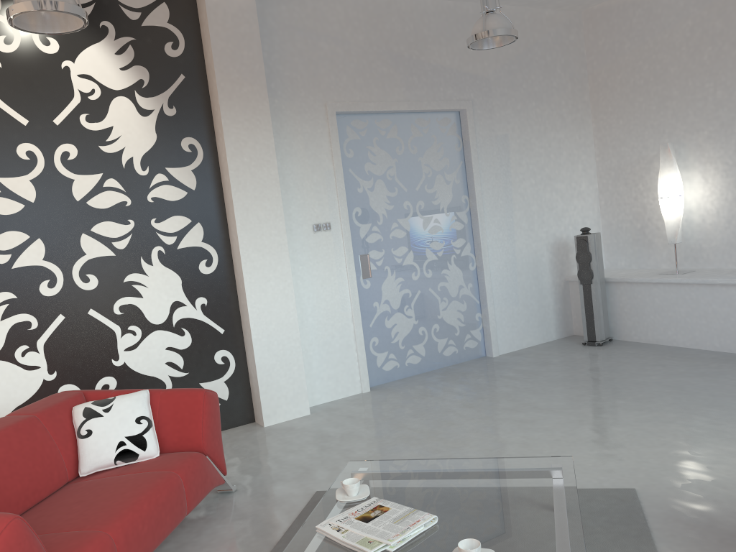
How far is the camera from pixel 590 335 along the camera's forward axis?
20.9 feet

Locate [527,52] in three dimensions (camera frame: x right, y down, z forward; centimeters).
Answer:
(165, -232, 661)

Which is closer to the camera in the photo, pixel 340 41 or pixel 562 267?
pixel 340 41

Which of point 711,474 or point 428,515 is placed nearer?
point 428,515

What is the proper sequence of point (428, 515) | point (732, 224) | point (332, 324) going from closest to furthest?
1. point (428, 515)
2. point (332, 324)
3. point (732, 224)

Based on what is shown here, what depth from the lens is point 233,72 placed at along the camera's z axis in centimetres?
485

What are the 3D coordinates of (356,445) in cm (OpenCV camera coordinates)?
(-8, 115, 432)

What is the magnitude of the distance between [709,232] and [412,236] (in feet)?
9.40

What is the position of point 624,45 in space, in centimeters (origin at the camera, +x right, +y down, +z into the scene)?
(267, -239, 661)

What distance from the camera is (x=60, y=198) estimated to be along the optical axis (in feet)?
14.6

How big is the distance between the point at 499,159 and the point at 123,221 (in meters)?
3.66

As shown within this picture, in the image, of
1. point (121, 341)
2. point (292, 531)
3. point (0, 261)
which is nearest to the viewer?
point (292, 531)

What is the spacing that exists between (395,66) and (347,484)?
13.5 feet

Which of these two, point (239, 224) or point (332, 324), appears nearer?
point (239, 224)

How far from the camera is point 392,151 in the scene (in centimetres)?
591

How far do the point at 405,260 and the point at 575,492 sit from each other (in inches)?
141

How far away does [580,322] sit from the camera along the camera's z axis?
6.89m

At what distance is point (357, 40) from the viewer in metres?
5.61

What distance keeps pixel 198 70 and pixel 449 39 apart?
251 centimetres

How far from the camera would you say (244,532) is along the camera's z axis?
325cm

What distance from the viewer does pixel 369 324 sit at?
580cm

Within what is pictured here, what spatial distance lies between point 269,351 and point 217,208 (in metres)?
1.19

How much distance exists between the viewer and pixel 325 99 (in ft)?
17.9
